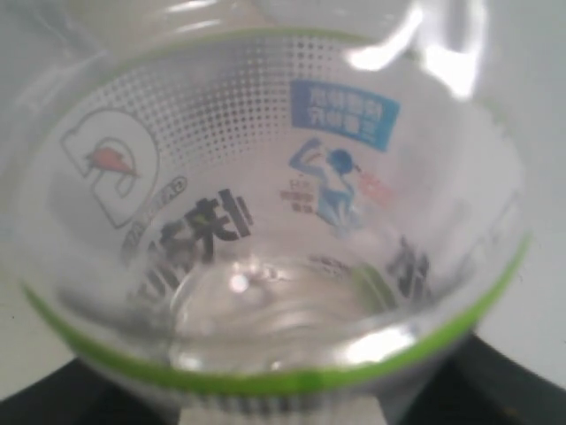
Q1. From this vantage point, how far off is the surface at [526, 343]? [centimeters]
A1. 25.0 centimeters.

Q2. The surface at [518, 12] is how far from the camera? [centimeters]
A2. 25.3 centimeters.

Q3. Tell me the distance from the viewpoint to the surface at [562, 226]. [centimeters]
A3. 23.4 centimeters.

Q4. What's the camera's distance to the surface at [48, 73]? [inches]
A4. 8.7 inches.

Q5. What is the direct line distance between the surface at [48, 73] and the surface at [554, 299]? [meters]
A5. 0.288 meters.

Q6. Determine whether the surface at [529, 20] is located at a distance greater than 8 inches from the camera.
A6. Yes.

